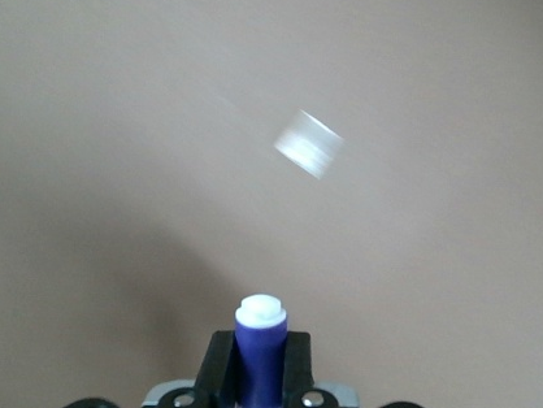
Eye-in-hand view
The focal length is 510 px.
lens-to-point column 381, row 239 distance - 31.5 cm
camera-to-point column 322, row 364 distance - 31.8 cm
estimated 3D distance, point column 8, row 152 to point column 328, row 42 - 19.9 cm
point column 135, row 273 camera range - 30.4 cm
